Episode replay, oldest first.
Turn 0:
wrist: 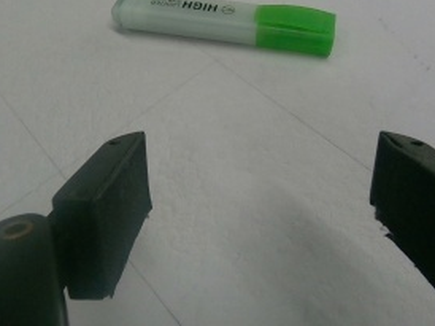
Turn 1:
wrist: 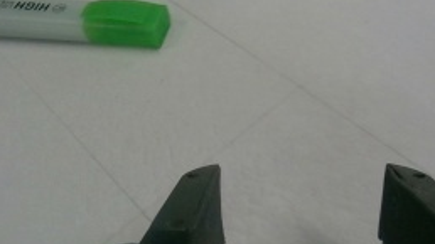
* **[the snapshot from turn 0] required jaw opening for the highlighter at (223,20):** 2.2cm
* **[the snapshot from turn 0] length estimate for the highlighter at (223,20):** 11.9cm
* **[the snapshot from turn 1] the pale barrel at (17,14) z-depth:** 19.2cm
